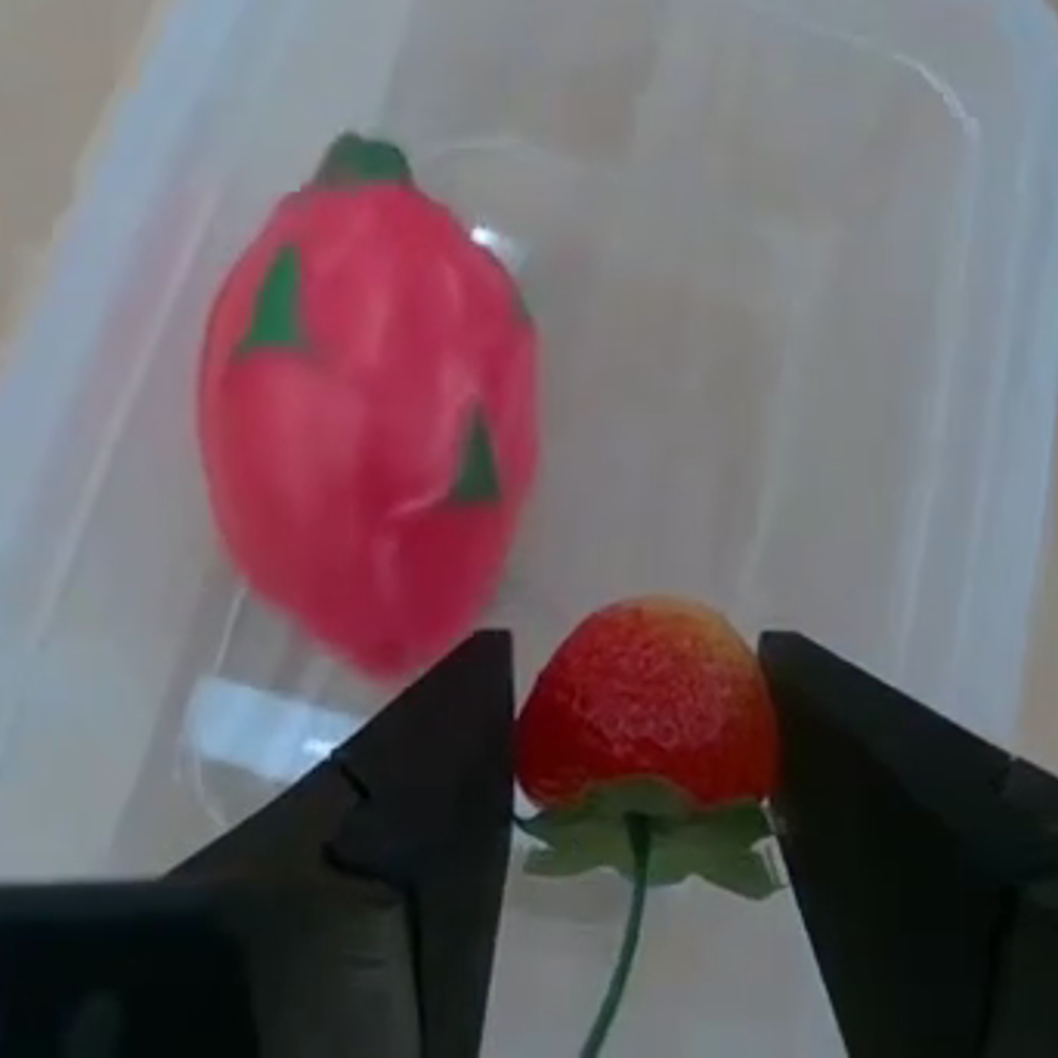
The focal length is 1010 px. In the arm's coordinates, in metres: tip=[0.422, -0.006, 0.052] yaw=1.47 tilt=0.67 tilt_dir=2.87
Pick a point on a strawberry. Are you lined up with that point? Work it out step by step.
Strawberry: pixel (648, 709)
Going straight down, the gripper lands at: (648, 684)
Error right in the image ≈ -0.005 m
Error up in the image ≈ -0.004 m
Image right, in the arm's axes = (cos(yaw), sin(yaw)) = (cos(1.47), sin(1.47)) = (0.101, 0.995)
Image up, in the arm's axes = (-sin(yaw), cos(yaw)) = (-0.995, 0.101)
Move = error right · image right + error up · image up = -0.005 · (0.101, 0.995) + (-0.004) · (-0.995, 0.101) = (0.003, -0.005) m
Target = tip + move = (0.422, -0.006) + (0.003, -0.005) = (0.425, -0.011) m
Length of the move = √(0.003² + (-0.005)²) = 0.006 m
Lined up (within 0.02 m)? 0.006 < 0.02, so yes
